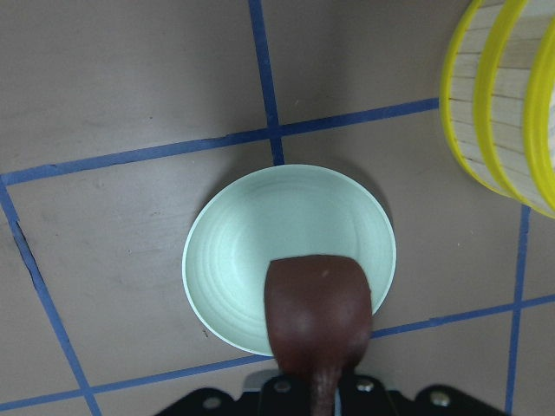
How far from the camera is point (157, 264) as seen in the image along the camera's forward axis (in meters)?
0.385

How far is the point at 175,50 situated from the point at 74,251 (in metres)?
0.204

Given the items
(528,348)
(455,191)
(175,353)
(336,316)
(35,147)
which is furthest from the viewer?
(528,348)

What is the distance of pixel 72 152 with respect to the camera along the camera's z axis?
1.115 ft

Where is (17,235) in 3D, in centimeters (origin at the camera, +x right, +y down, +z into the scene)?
(-23.7, 2.5, 35.9)

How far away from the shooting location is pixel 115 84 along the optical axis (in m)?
0.325

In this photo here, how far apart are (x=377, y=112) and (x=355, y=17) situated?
0.262 feet

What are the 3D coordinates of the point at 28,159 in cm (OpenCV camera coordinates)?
(-21.4, -4.1, 33.8)

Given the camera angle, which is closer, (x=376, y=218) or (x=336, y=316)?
(x=336, y=316)

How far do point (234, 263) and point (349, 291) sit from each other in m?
0.265

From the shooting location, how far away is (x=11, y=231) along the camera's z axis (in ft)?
1.174

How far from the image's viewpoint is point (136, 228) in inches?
14.54

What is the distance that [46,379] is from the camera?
416 millimetres

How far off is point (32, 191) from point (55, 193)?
0.063ft

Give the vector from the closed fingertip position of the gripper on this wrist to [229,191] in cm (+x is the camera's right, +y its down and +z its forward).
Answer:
(-5.6, -7.2, 18.4)

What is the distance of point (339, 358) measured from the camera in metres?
0.129

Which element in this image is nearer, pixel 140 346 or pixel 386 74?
pixel 386 74

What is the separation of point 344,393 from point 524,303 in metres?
0.418

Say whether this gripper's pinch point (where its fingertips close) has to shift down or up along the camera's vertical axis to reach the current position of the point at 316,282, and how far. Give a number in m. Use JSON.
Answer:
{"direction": "up", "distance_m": 0.034}

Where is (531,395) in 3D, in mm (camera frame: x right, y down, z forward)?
(314, 237, 501)

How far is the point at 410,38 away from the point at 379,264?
0.675ft

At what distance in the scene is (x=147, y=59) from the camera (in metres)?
0.321

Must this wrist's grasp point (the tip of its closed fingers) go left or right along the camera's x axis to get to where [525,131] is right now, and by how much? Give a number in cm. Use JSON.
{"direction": "right", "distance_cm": 14.3}

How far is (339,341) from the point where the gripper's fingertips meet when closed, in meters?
0.037

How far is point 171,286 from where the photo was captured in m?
0.394

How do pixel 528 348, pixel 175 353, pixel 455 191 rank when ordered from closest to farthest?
pixel 455 191, pixel 175 353, pixel 528 348

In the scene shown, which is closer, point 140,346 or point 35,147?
point 35,147
